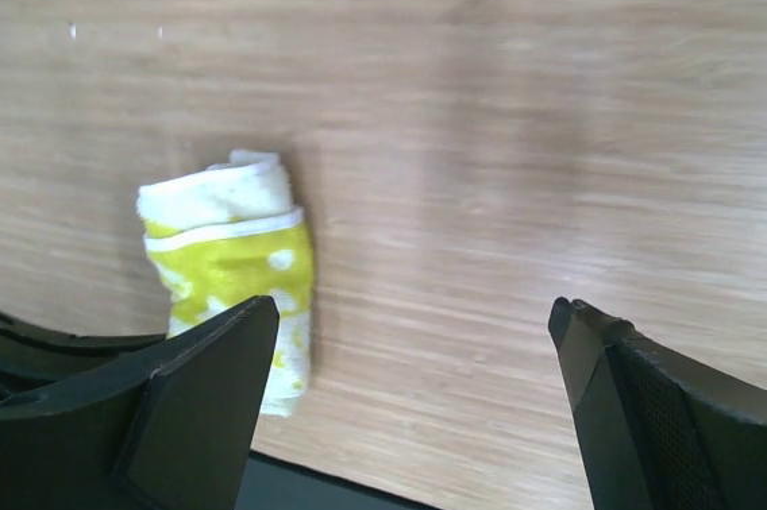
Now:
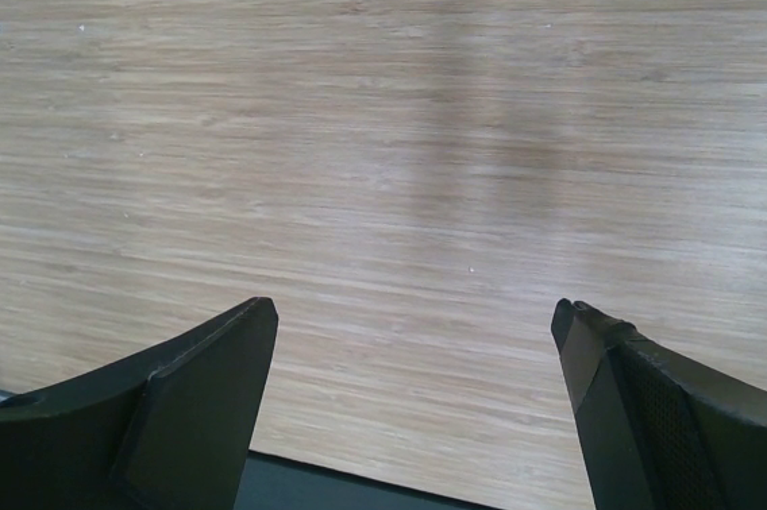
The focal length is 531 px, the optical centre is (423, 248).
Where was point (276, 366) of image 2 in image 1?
[341, 385]
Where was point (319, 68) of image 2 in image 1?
[414, 82]
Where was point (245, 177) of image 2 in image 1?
[325, 193]
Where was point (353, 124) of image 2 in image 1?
[447, 143]
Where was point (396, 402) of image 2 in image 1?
[473, 434]
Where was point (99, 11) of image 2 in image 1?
[179, 14]
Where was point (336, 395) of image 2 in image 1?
[409, 423]
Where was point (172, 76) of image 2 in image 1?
[252, 84]
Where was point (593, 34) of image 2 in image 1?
[731, 56]
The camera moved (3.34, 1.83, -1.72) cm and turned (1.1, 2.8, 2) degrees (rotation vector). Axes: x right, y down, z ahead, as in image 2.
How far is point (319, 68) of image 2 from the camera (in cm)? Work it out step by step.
Same point in image 1: (414, 82)
Lens distortion: small
Corrected for the turn = (414, 82) rotated by (-1.1, -2.8, -2) degrees = (383, 94)
Shift in x = 383 − 319 = 64 px
Pixels from centre = 383 − 423 = -40 px
Depth = (focal length × move right − pixels from centre × move ahead) ÷ shift = (531 × 3.34 − (-40) × (-1.72)) ÷ 64 = (1773.54 − 68.8) ÷ 64 = 1704.74 ÷ 64 = 26.6 cm
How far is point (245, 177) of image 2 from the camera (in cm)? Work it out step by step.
Same point in image 1: (325, 193)
Lens distortion: small
Corrected for the turn = (325, 193) rotated by (-1.1, -2.8, -2) degrees = (296, 207)
Shift in x = 296 − 245 = 51 px
Pixels from centre = 296 − 423 = -127 px
Depth = (focal length × move right − pixels from centre × move ahead) ÷ shift = (531 × 3.34 − (-127) × (-1.72)) ÷ 51 = (1773.54 − 218.44) ÷ 51 = 1555.1 ÷ 51 = 30.5 cm
